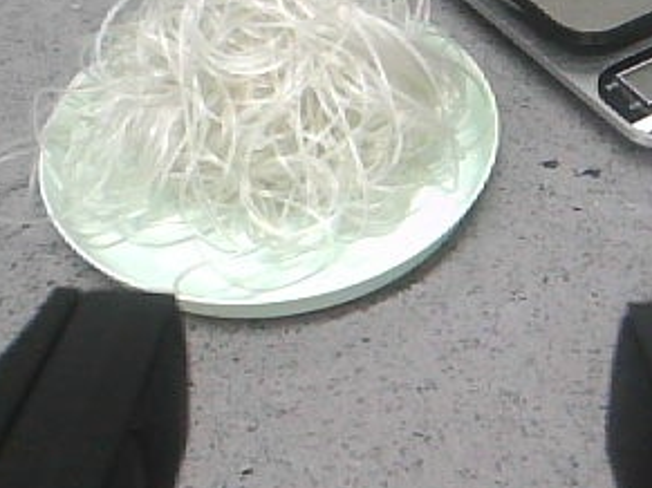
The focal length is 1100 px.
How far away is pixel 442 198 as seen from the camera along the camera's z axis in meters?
0.421

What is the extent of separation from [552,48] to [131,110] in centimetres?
17.9

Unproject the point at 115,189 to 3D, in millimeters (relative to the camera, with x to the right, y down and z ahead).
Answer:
(-81, -22, 430)

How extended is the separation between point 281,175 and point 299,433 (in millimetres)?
92

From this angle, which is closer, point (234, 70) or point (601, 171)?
point (234, 70)

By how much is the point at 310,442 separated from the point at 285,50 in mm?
137

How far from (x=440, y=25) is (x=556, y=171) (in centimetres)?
11.1

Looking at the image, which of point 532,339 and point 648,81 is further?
point 648,81

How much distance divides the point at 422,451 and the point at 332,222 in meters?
0.091

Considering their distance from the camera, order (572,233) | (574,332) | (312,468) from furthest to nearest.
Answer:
(572,233) → (574,332) → (312,468)

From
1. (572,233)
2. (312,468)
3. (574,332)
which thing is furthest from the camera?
(572,233)

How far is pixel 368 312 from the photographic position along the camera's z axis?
1.318 ft

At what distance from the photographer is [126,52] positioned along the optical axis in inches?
16.77

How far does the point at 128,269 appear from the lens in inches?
15.98

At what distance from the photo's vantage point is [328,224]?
0.408 metres

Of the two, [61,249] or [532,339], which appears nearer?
[532,339]

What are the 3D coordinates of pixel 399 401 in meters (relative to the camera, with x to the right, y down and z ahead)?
(0.025, 0.052, 0.375)

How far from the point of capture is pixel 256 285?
401 millimetres

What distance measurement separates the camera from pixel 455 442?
14.31 inches

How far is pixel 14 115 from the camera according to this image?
0.496 metres

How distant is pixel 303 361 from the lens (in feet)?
1.280

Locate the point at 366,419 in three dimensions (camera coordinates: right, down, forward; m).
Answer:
(0.014, 0.057, 0.372)

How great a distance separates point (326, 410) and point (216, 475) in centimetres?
4.1
